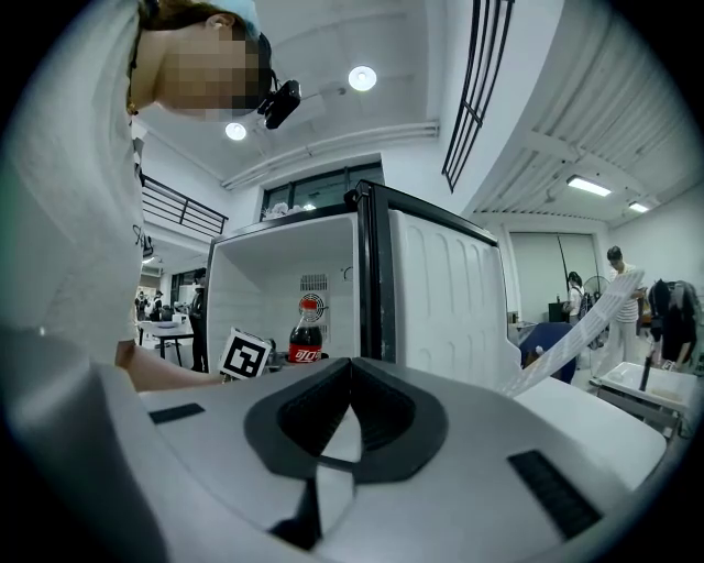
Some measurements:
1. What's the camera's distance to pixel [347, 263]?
around 47.1 centimetres
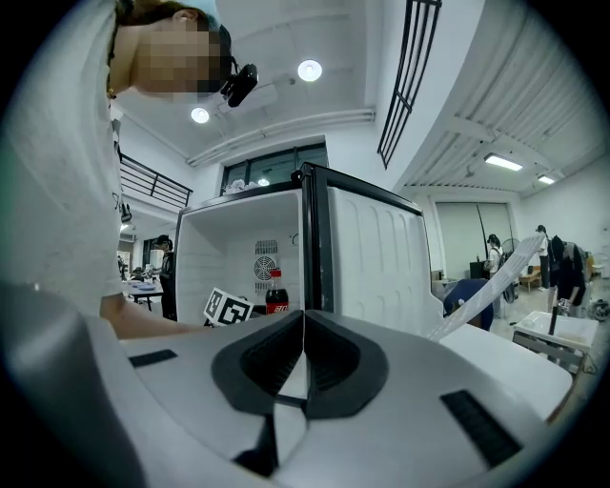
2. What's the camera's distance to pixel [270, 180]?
around 392.0 centimetres
